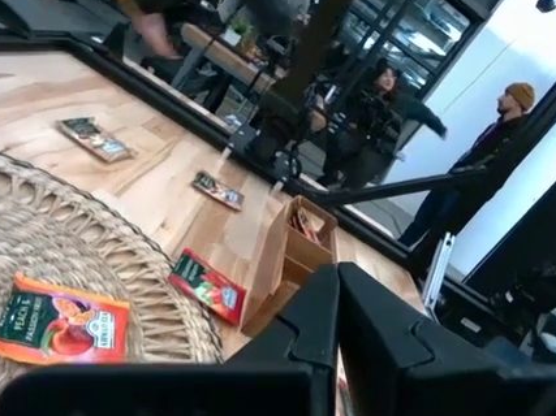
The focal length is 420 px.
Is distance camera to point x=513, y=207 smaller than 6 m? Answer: Yes
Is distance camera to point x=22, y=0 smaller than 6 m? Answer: Yes
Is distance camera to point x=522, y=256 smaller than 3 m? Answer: Yes
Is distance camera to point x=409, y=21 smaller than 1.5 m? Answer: No
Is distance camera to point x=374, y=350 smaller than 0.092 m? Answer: Yes
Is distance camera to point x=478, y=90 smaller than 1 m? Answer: No
